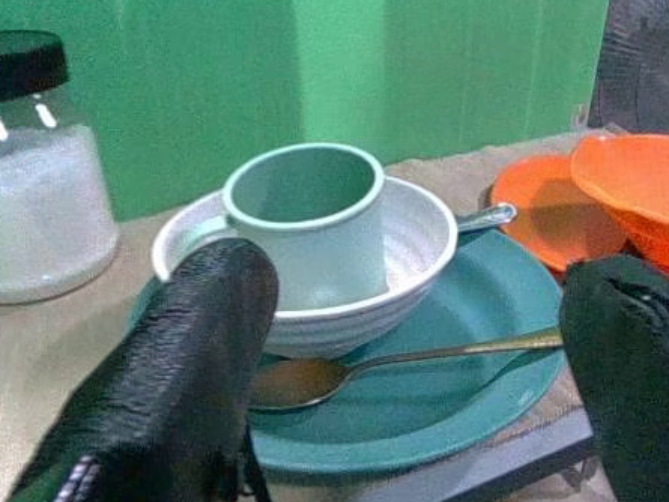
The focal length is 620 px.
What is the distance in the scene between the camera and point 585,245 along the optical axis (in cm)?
42.2

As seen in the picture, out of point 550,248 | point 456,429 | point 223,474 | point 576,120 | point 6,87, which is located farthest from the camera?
point 576,120

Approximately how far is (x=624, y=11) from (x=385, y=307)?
2.248ft

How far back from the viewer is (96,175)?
0.42 meters

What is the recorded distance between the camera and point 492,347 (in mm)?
309

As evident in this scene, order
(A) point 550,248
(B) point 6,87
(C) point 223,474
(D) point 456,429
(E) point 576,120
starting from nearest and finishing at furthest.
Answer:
(C) point 223,474 < (D) point 456,429 < (B) point 6,87 < (A) point 550,248 < (E) point 576,120

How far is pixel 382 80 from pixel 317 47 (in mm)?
68

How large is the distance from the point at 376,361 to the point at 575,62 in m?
0.44

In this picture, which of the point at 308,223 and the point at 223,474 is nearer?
the point at 223,474

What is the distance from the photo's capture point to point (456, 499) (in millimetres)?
273

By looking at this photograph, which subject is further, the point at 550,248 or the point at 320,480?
the point at 550,248

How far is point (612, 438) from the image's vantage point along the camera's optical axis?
82 millimetres

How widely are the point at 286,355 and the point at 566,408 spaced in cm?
14.4

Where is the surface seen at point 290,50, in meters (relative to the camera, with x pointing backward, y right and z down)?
(-0.492, -0.035, -0.162)

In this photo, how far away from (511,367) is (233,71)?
31.7 centimetres

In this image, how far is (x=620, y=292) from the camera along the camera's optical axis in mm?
81

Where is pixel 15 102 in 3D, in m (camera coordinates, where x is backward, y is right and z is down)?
(-0.358, -0.183, -0.085)

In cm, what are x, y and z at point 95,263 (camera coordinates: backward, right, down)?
(-42.2, -16.0, 0.8)

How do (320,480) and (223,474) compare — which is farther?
(320,480)

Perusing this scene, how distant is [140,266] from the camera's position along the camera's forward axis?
43.8cm

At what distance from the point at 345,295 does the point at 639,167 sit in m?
0.28

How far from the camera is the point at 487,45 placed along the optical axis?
0.56m

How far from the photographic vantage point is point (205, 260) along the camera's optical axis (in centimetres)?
9.2
